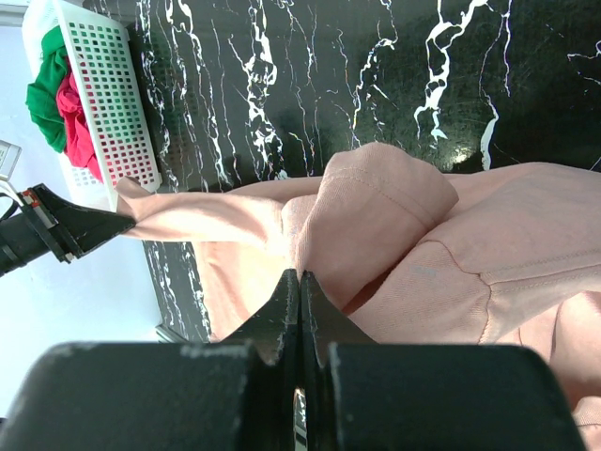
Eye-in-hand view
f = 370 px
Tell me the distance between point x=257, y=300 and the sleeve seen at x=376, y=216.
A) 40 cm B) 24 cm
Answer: A
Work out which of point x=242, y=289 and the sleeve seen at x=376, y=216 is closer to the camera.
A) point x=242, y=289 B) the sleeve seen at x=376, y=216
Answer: B
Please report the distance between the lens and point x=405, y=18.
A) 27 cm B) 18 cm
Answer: A
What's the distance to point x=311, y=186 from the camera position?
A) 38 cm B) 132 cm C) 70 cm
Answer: A
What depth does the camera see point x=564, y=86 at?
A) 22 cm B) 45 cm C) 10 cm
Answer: A
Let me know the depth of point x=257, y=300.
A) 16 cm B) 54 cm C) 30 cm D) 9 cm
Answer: B
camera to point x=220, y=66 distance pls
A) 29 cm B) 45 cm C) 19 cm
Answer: B
